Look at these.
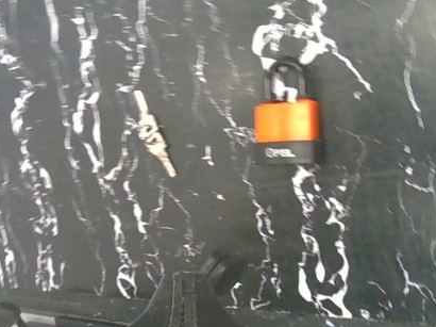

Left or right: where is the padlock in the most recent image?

Right.

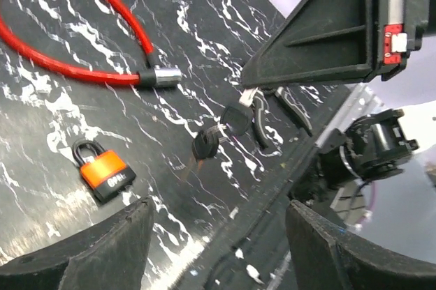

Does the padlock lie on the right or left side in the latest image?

Left.

